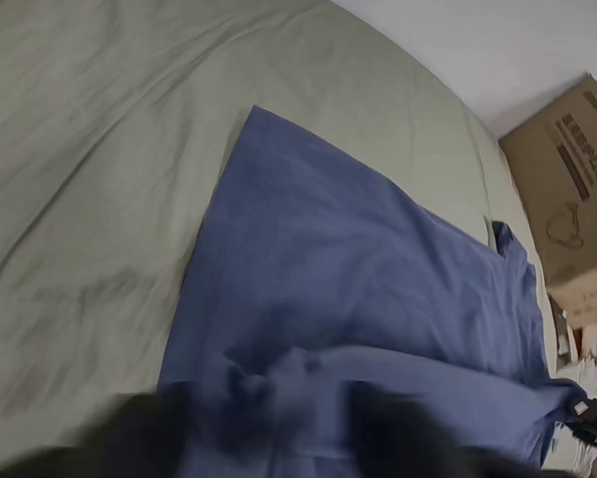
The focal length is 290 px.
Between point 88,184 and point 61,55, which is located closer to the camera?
point 88,184

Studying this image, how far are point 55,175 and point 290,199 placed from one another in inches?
6.77

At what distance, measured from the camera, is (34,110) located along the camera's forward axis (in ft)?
0.478

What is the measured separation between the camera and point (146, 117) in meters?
0.192

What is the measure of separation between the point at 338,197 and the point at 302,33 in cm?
33.6

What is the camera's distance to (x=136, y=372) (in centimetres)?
12.3

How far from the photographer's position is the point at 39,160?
13.7 cm

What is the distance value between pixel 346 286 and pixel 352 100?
0.263 meters

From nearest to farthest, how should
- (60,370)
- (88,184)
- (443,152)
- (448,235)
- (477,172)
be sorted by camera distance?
1. (60,370)
2. (88,184)
3. (448,235)
4. (443,152)
5. (477,172)

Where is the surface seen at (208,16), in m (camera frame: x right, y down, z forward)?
(-0.110, -0.302, 0.303)

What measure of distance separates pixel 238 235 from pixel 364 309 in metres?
0.109

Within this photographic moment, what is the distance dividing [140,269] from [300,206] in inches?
5.00

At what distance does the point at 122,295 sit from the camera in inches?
5.36

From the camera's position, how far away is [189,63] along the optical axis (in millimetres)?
242

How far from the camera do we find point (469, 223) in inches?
15.47

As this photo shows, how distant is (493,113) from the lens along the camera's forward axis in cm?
82.9

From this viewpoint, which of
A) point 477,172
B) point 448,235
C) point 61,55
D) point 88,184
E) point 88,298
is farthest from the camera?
point 477,172

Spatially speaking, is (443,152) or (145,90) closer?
(145,90)

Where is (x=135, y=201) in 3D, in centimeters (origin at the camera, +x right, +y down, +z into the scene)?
(-10.2, -2.6, 16.2)

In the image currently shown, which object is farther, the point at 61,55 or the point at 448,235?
the point at 448,235

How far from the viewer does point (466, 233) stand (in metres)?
0.340

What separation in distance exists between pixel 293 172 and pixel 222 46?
0.626ft

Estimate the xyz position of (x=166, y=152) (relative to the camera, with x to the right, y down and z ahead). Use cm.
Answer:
(-9.3, -6.4, 18.8)
